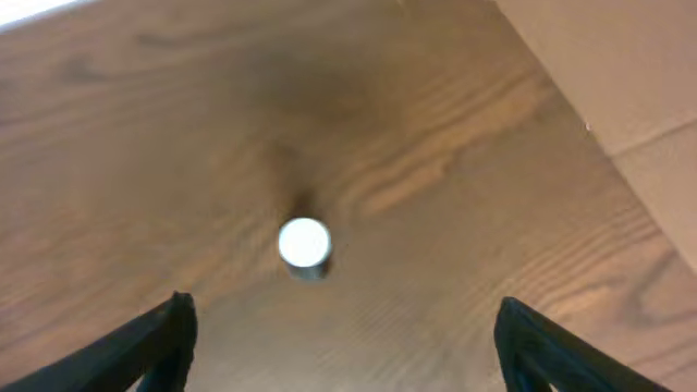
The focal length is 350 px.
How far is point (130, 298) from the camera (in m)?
0.313
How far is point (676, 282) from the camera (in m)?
0.356
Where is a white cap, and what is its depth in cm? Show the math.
Location: (303, 235)
Endpoints: (279, 242), (330, 242)
Size in the image = 330 - 279 = 51 px
Real size: about 3.4 cm
Depth = focal length * real size / size in the image = 350 * 3.4 / 51 = 23.3 cm
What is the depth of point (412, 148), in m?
0.367
